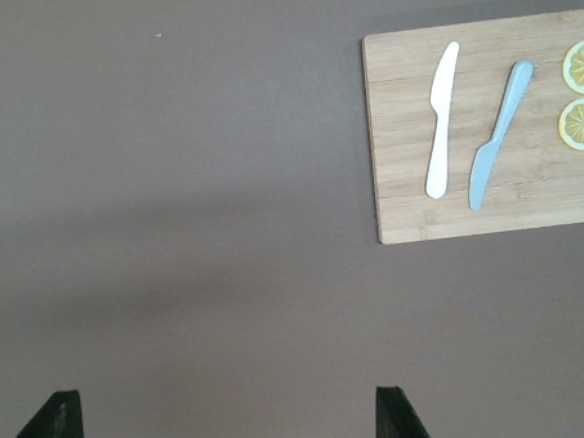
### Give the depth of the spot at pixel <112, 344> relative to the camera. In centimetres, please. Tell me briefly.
It's 60.5 cm away.

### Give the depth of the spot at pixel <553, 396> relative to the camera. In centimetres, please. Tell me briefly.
It's 64.1 cm away.

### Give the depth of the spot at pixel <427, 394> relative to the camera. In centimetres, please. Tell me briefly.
It's 63.3 cm away.

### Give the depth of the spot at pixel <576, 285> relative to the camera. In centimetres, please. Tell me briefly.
It's 62.1 cm away.

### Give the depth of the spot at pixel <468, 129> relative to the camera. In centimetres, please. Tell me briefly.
It's 57.5 cm away.

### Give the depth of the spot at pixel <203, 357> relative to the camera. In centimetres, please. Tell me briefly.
It's 61.3 cm away.

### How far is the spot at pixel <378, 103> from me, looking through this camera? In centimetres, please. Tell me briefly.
Its depth is about 56.6 cm.

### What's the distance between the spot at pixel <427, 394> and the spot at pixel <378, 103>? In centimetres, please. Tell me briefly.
Roughly 36.3 cm in a straight line.

